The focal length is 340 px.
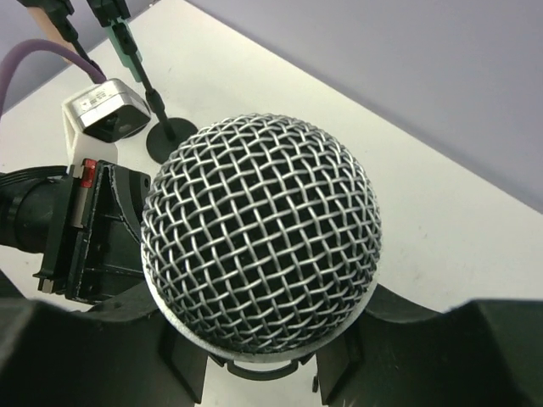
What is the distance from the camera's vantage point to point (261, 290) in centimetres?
6.7

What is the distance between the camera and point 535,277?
565 millimetres

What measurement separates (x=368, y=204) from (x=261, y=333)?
3.7 cm

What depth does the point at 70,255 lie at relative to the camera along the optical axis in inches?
9.37

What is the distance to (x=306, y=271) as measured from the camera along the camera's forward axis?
6.7 cm

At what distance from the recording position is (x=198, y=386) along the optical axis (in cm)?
10.5

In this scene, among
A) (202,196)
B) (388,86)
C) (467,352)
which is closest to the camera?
(467,352)

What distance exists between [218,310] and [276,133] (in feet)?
0.131

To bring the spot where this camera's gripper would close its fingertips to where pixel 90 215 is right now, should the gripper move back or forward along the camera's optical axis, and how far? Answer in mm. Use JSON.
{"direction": "forward", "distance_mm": 82}

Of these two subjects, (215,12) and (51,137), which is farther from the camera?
(215,12)

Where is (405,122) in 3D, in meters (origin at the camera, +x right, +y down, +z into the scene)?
(0.281, -0.166, 0.690)

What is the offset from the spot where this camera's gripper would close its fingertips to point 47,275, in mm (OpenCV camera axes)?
(-149, 31, 76)

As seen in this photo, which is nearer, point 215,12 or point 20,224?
point 20,224

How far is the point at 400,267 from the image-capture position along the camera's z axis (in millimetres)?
575

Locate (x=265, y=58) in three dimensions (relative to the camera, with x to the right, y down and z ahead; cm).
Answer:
(-1.1, -33.0, 76.5)

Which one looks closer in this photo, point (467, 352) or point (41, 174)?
point (467, 352)

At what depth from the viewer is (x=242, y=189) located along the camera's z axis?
0.067 meters

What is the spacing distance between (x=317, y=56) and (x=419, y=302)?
52.5 cm

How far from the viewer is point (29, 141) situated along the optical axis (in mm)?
685

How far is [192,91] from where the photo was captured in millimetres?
730

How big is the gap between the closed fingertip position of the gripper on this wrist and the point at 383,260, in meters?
0.483

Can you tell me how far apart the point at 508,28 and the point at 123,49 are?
52.1 centimetres

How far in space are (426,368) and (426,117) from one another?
689 millimetres

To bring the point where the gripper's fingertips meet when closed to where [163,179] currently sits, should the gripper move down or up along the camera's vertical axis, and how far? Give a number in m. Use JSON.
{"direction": "up", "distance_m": 0.024}

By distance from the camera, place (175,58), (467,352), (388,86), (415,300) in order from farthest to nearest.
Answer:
(175,58) → (388,86) → (415,300) → (467,352)

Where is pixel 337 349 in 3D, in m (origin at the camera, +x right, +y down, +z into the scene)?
(0.018, 0.039, 0.087)

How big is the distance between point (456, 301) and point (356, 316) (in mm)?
553
